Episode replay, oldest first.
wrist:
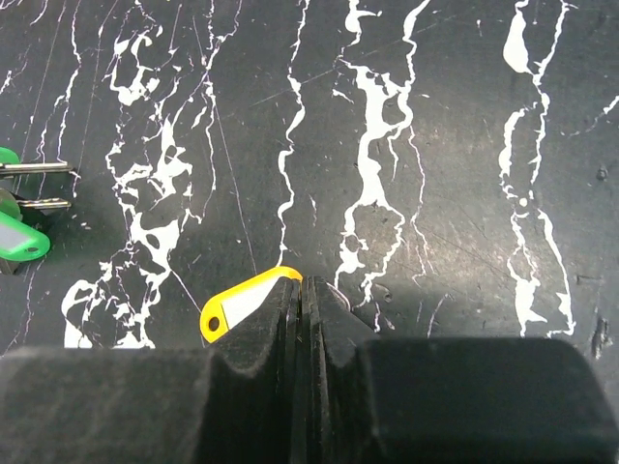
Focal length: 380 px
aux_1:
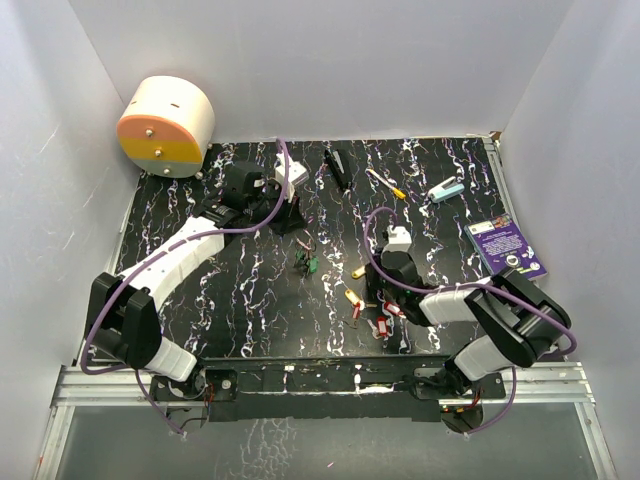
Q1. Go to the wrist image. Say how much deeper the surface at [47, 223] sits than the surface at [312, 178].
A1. About 3.3 centimeters.

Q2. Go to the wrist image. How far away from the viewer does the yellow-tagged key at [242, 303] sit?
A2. About 15.8 centimeters.

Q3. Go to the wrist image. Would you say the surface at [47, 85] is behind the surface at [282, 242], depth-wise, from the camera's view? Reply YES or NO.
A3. YES.

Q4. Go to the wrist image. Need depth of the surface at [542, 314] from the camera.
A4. About 13.3 centimeters.

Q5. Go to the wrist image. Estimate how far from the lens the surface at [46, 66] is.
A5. About 21.6 centimeters.

